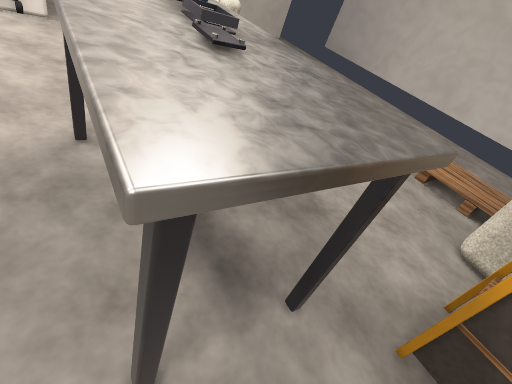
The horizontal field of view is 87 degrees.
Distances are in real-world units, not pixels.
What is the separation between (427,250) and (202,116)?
1.943 metres

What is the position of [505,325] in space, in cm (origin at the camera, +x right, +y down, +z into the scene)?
(79.7, 42.6, 86.9)

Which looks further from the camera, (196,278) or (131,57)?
(196,278)

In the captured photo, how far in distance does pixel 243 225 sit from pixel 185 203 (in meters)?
1.190

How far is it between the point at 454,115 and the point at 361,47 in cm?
306.4

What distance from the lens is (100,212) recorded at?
124.3cm

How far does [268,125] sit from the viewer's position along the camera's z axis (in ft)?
1.452

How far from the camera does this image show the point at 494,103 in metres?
5.310

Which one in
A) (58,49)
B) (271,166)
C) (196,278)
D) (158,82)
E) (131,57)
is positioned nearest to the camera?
(271,166)

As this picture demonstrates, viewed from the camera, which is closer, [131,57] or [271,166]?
[271,166]

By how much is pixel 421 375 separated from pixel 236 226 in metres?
1.026

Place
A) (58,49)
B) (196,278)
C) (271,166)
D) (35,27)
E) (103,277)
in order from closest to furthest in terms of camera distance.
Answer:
(271,166) < (103,277) < (196,278) < (58,49) < (35,27)

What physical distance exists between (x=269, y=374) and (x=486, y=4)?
743.5cm

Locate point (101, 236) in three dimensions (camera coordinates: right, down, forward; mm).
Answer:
(-655, 189, 1153)

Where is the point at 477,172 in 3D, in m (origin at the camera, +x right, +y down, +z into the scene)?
(2.821, -0.248, 3.464)

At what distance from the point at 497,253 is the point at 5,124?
2.948 metres

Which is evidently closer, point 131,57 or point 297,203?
point 131,57

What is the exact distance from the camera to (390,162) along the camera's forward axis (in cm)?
49.7

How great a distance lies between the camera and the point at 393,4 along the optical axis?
6566 mm

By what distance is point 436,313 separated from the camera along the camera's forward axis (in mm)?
1413

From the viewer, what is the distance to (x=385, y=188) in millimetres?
746

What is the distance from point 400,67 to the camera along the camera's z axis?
21.729 feet

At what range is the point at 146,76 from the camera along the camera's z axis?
44.0 cm
